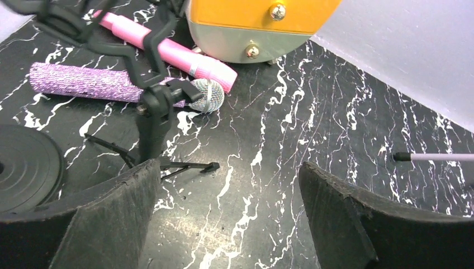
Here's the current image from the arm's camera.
Query: How far ahead along the tool axis is the purple silver-headed microphone at [58, 79] from the TCP in centimeters?
Result: 15.4 centimeters
Query: Determine the left-right offset of the pink microphone at [204, 67] from the fingertips. In centimeters, please.
Result: left by 4.0 centimeters
Query: Do we move right or left to line up with the purple silver-headed microphone at [58, 79]?
Result: left
Query: How far away along the pointing direction is the pink microphone at [204, 67] from the gripper fingertips in centimeters?
Result: 23.4 centimeters
